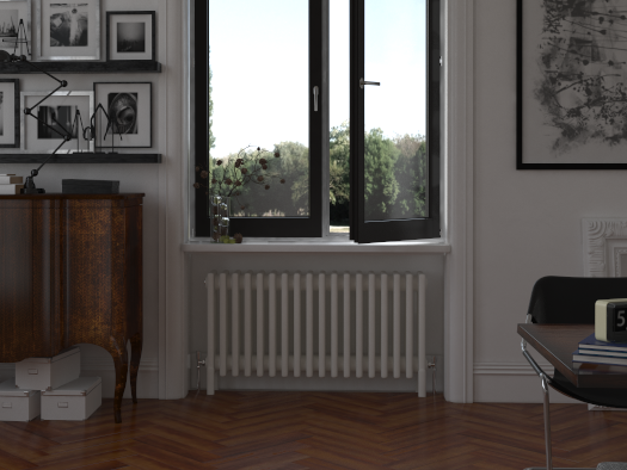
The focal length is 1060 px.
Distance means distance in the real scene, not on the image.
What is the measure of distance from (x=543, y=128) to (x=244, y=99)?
1776 mm

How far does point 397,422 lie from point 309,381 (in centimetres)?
101

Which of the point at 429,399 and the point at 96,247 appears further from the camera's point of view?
the point at 429,399

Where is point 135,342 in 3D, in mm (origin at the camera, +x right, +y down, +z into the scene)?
(-1014, 614, 6037)

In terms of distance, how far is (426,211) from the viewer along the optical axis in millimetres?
6311

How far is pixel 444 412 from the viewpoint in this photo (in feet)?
19.4

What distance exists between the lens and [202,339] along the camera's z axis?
6585 mm

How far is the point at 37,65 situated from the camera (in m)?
5.95

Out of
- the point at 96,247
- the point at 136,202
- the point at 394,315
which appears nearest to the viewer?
the point at 96,247

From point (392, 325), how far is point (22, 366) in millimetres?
2197

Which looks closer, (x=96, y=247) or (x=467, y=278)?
(x=96, y=247)

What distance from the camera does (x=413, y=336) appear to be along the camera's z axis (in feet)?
21.5

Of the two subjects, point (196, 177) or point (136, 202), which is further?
point (196, 177)

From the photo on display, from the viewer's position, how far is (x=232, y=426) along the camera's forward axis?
556 cm

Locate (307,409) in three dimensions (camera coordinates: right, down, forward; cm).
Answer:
(-4, 97, 595)

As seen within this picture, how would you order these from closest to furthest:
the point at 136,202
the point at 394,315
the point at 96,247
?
the point at 96,247 < the point at 136,202 < the point at 394,315

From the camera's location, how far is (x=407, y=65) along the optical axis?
6.12 metres

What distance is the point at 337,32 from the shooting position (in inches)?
369

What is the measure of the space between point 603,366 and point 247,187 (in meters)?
3.52

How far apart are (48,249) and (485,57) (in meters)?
2.67

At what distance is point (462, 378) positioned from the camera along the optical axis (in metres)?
6.15

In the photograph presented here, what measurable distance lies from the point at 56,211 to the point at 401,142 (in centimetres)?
200

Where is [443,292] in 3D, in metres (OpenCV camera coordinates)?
(0.79, 0.35, 6.52)
